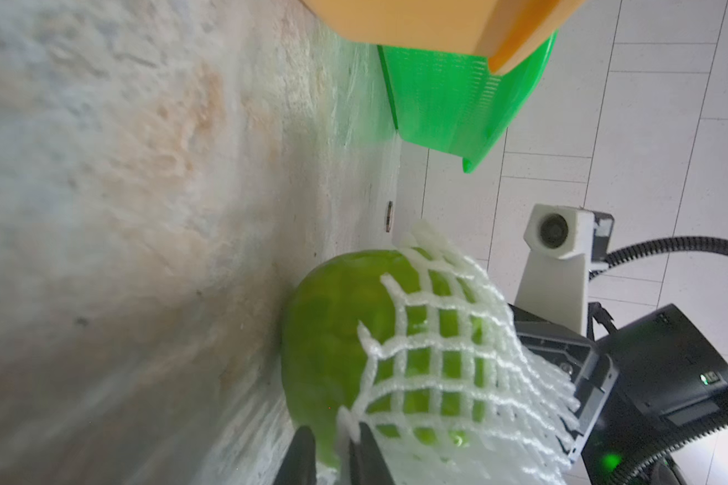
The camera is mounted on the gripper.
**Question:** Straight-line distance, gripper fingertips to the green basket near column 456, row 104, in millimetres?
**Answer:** approx. 259 mm

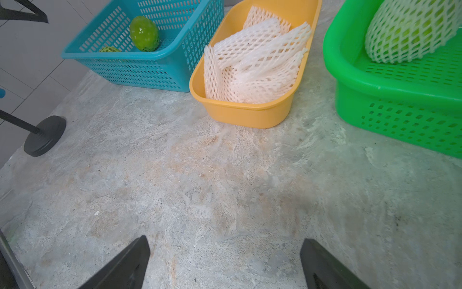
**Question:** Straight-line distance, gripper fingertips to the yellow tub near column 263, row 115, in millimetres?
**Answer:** approx. 169 mm

